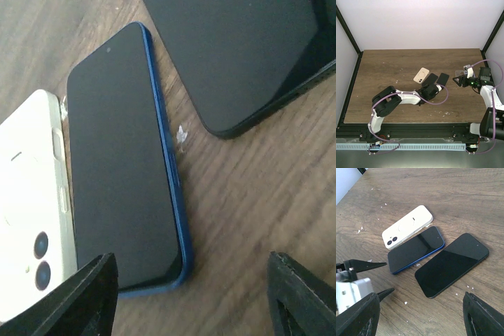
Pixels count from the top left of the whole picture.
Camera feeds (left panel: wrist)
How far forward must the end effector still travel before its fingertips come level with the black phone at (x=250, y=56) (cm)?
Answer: 5.5 centimetres.
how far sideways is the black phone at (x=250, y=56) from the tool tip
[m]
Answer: 0.025 metres right.
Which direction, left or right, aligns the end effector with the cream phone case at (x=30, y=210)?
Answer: Left.
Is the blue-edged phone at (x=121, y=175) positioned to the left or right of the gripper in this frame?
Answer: Left.
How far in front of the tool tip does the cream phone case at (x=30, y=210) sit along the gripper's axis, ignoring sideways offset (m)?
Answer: 0.078 metres.
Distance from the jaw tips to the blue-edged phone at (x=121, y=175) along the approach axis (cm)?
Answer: 5.8 centimetres.
